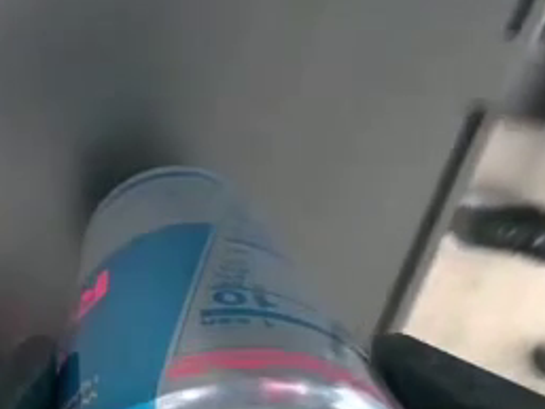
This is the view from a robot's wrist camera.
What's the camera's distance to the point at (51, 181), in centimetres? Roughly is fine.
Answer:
about 21 cm
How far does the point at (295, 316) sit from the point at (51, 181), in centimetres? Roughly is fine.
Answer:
about 14 cm
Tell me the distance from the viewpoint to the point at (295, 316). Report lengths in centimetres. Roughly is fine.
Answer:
about 10 cm
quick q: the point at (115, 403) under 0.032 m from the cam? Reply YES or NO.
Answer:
NO
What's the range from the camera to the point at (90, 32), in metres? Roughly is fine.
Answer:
about 0.21 m
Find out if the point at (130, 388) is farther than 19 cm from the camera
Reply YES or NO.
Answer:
NO
